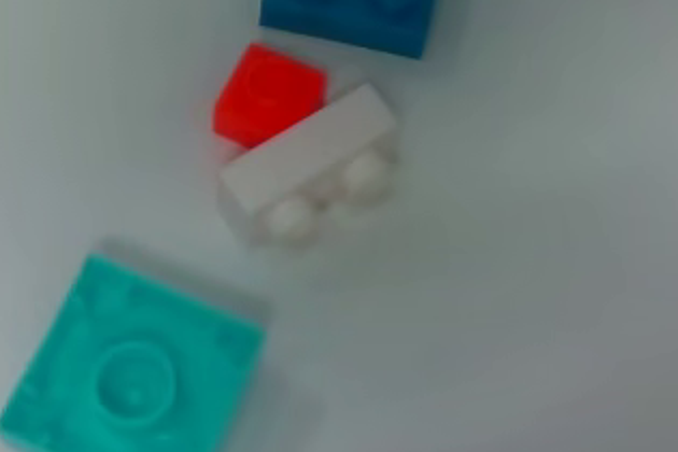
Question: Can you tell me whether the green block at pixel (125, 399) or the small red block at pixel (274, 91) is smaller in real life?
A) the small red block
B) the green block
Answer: A) the small red block

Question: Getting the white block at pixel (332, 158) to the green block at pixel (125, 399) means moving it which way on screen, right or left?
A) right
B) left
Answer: B) left

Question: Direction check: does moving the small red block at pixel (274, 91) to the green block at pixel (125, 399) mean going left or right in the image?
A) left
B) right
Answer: A) left

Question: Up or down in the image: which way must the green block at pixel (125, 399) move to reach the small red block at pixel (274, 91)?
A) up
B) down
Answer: A) up

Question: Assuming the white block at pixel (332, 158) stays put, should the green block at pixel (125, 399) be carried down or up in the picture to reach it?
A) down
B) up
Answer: B) up

